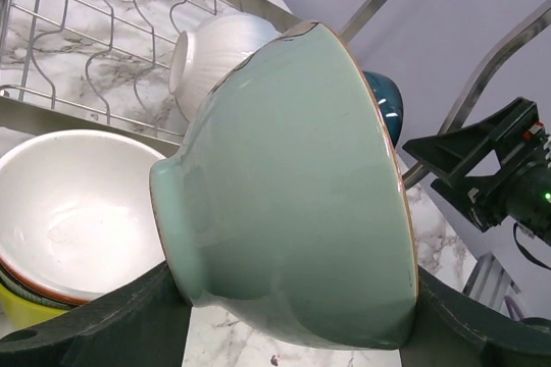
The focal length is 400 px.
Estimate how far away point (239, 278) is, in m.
0.109
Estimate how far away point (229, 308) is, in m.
0.122
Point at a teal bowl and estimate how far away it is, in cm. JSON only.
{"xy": [280, 202], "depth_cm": 9.8}
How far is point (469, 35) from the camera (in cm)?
61.8
